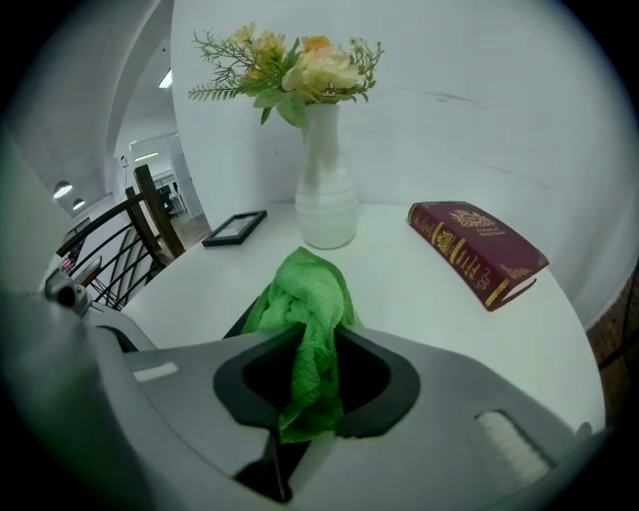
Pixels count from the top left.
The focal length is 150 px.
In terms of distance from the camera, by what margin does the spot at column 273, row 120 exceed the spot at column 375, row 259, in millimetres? 131 millimeters
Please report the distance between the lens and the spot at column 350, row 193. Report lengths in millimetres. 202 millimeters
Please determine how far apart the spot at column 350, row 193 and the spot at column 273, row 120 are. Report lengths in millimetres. 376 millimeters
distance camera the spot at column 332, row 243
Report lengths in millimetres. 233 millimeters
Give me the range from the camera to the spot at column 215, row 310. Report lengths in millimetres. 163 millimeters
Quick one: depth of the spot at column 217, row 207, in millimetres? 607 millimeters
